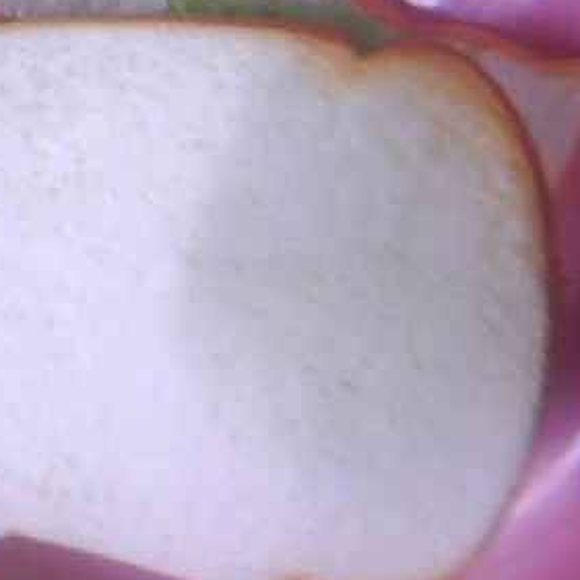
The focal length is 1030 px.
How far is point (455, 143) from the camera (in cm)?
16.0
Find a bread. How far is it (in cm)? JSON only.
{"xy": [195, 308], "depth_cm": 17.5}
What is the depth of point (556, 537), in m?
0.199
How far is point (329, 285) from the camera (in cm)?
16.7
